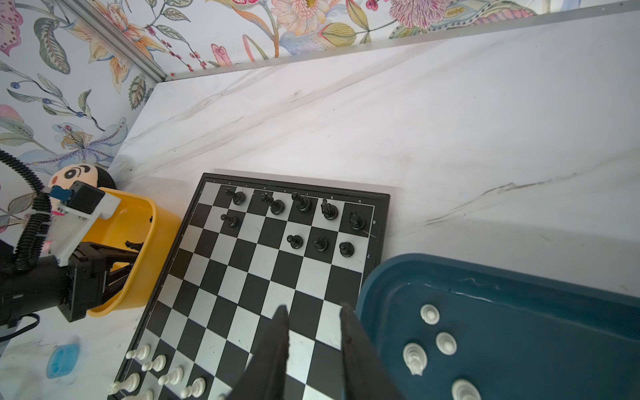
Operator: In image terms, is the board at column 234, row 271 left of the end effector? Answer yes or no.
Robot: yes
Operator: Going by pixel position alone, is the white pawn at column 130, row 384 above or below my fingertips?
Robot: below
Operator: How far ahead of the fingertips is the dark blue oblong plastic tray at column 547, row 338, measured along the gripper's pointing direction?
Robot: 4.8 centimeters
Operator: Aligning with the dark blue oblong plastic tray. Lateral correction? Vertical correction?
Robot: right 19.3 centimeters, down 9.5 centimeters
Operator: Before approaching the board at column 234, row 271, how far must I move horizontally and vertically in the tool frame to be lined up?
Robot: left 9.9 centimeters, down 13.7 centimeters
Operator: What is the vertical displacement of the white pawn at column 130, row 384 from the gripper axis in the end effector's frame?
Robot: down 24.8 centimeters
